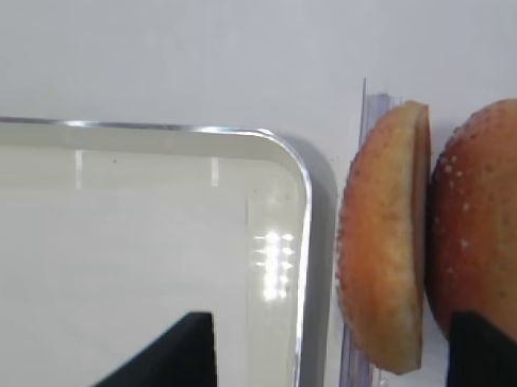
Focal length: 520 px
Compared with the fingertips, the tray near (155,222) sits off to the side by 9 cm to the left.
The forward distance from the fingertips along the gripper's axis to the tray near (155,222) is 14 cm.
